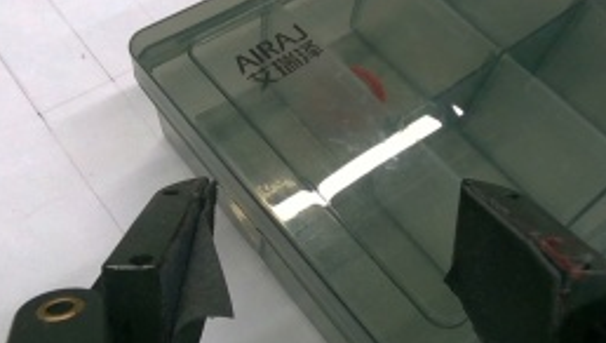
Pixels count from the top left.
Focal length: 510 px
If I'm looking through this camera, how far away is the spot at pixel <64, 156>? 182mm
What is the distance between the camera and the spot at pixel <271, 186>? 134mm
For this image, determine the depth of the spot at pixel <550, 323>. 72mm
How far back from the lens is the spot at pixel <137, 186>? 179mm
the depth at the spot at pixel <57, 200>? 172mm
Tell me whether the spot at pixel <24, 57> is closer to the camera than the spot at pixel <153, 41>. No
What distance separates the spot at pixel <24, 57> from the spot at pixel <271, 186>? 134mm
